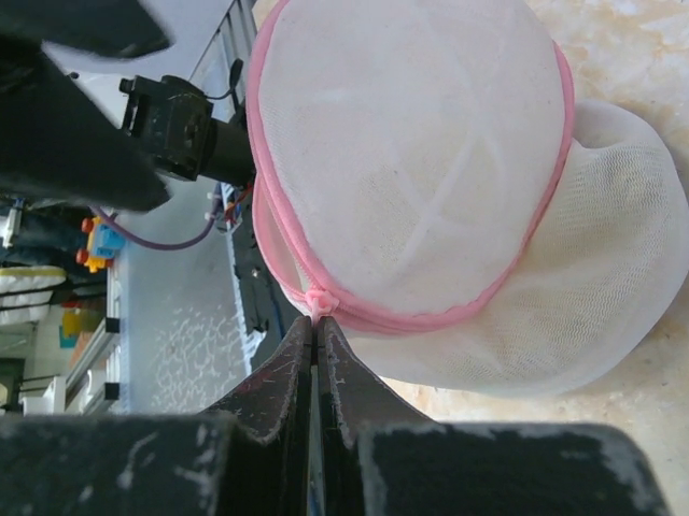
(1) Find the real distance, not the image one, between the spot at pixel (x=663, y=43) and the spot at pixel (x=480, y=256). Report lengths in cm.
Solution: 16.5 cm
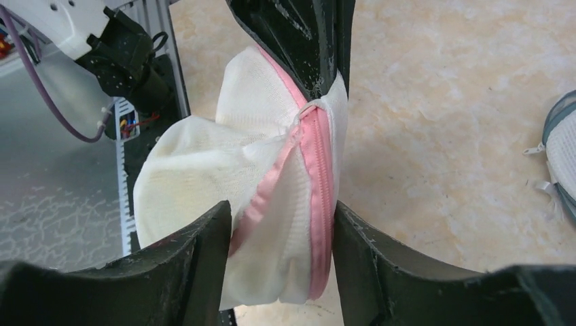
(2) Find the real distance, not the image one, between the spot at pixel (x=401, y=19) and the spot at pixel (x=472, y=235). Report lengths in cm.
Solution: 33.5 cm
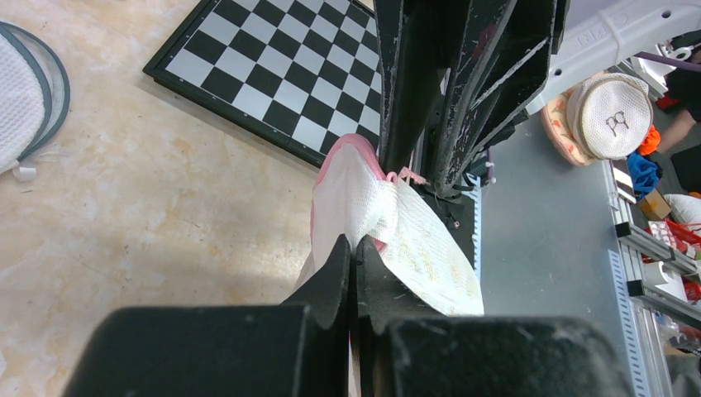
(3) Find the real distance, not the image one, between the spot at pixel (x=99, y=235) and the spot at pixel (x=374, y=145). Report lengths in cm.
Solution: 31.1 cm
